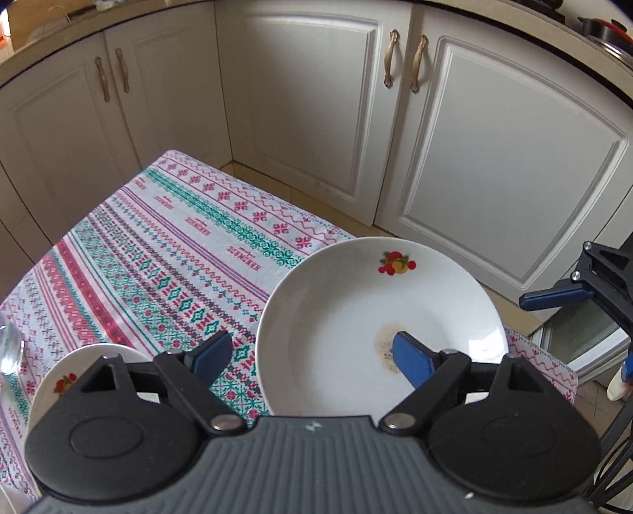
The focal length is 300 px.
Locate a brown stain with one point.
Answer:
(386, 349)

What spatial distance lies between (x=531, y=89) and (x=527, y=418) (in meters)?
0.64

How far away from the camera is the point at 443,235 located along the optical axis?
792 millimetres

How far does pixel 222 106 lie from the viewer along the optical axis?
92.8 centimetres

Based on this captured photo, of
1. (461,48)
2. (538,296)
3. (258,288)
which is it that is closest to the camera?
(538,296)

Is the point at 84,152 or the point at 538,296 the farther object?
the point at 84,152

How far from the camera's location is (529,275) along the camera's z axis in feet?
2.21

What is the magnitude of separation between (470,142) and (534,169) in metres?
0.16

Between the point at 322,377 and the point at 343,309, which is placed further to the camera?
the point at 343,309

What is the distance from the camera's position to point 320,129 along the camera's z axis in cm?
78.3

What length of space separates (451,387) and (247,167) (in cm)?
116.8

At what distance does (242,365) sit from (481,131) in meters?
0.64

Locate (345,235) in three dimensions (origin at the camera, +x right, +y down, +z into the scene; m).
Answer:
(0.032, -0.031, 0.291)

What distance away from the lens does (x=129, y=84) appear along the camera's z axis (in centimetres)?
58.9

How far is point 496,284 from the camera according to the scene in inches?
30.38

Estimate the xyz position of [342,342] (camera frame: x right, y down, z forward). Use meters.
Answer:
(0.022, 0.058, 0.220)

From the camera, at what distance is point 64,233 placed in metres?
0.64

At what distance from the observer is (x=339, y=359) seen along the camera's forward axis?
0.700ft
